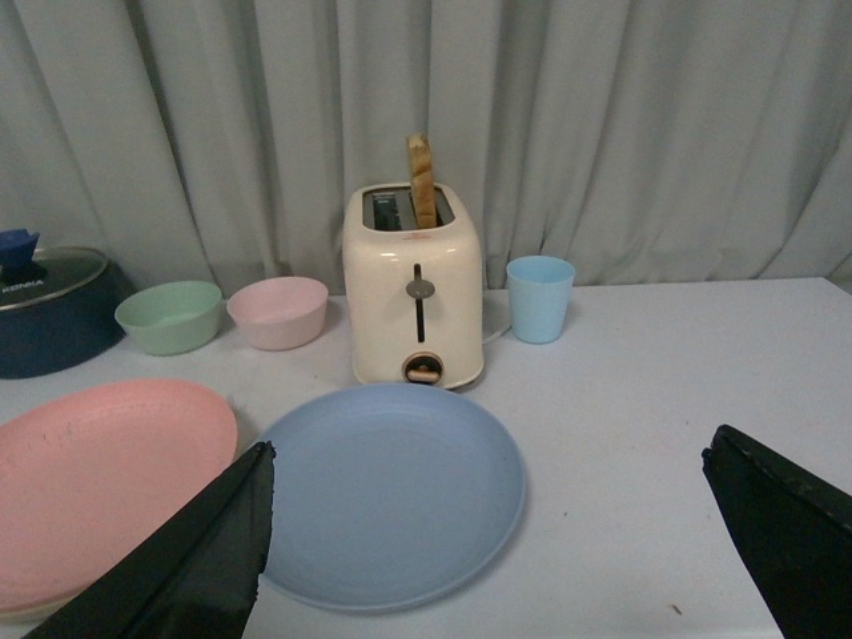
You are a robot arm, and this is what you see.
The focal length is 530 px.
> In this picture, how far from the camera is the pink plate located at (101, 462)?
Approx. 46.1 centimeters.
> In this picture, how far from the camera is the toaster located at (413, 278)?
Approx. 46.4 centimeters.
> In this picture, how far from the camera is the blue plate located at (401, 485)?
Approx. 43.1 centimeters.
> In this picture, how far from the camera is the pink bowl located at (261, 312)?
Approx. 66.4 centimeters.
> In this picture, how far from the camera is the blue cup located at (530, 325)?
Approx. 60.0 centimeters.
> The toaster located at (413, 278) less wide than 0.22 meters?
Yes.
